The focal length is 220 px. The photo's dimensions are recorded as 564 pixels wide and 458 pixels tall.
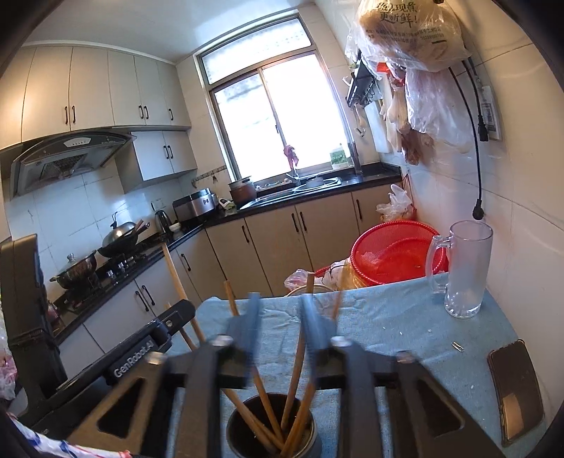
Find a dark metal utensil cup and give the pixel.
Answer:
(243,429)

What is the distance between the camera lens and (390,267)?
72.9cm

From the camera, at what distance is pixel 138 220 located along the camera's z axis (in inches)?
60.63

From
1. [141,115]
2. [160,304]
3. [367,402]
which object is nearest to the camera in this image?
[367,402]

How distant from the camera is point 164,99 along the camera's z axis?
4.685ft

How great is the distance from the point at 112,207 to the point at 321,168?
1764 millimetres

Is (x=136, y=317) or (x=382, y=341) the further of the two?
(x=136, y=317)

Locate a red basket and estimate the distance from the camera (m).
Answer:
[395,254], 0.759 m

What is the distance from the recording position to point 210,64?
5.247ft

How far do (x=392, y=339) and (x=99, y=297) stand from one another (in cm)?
110.2

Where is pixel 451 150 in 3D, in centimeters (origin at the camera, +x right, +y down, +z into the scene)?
(52.5, -28.5, 45.4)

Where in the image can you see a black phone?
(515, 388)

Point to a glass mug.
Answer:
(465, 268)

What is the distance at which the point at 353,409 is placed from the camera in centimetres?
4.4

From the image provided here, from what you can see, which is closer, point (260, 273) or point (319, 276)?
point (319, 276)

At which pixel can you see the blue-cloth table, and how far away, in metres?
(405, 324), 0.304 metres

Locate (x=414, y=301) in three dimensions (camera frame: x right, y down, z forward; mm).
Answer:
(259, 110, 343)

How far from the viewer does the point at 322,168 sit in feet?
5.82

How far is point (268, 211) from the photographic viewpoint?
1.41 m

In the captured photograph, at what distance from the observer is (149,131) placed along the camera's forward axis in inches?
53.99

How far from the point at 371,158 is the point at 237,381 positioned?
1.80 meters

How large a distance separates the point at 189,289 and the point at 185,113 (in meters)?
1.68
